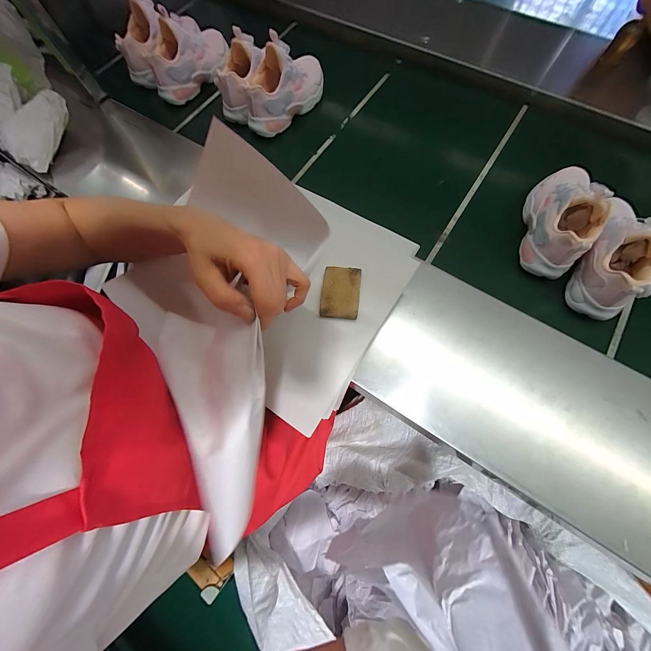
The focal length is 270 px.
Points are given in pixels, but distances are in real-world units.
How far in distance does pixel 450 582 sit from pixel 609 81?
999mm

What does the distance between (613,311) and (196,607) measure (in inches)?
32.73

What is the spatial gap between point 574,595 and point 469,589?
0.273 m

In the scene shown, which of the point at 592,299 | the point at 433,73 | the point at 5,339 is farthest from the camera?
the point at 433,73

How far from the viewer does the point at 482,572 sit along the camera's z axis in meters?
0.252

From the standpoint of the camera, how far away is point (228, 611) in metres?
0.475

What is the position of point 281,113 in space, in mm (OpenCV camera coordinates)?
(-92, -447, 579)

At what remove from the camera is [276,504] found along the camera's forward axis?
17.53 inches

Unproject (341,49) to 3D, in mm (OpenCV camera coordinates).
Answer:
(44, -760, 757)

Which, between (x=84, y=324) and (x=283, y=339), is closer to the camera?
(x=84, y=324)

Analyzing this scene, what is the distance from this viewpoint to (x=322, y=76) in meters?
0.621

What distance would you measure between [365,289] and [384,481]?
0.365 metres

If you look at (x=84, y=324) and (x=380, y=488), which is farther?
(x=380, y=488)

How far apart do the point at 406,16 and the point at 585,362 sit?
1068mm

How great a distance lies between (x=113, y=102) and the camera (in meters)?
0.603

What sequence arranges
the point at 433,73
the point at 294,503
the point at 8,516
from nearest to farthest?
the point at 8,516 < the point at 294,503 < the point at 433,73

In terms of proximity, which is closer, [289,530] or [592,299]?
[592,299]

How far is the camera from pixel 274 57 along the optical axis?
0.529 m

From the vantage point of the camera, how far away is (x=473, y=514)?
310 mm

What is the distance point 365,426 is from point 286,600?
300 mm

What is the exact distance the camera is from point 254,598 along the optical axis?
0.463 meters

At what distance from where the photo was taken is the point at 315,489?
582mm

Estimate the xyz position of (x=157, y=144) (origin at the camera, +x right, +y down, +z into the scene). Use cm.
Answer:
(-35.5, -38.2, 57.9)
